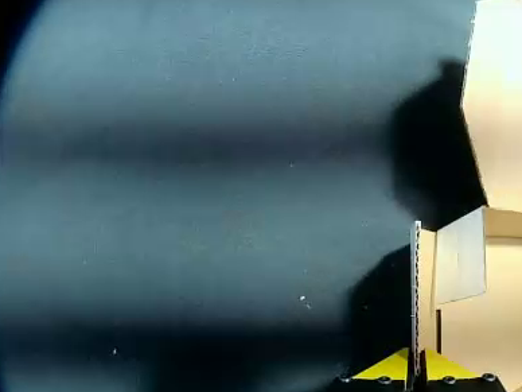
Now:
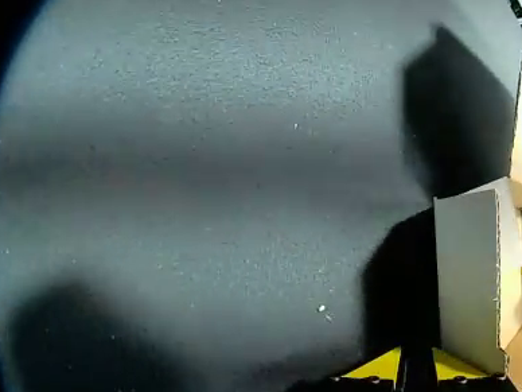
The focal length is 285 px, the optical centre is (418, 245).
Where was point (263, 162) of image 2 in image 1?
[263, 190]
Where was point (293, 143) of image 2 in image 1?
[287, 176]
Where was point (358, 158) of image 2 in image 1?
[345, 186]
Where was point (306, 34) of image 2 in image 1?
[301, 92]
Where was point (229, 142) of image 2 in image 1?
[240, 177]
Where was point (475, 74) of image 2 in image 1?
hidden
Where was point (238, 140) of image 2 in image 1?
[246, 176]
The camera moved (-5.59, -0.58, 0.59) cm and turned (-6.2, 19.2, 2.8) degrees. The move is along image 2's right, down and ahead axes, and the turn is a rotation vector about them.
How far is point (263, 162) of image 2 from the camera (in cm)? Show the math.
In image 1: (263, 190)
Lens distortion: too large to triangulate
Depth: about 7.4 cm
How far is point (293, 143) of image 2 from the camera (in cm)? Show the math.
In image 1: (287, 176)
Lens distortion: too large to triangulate
Depth: about 8.2 cm
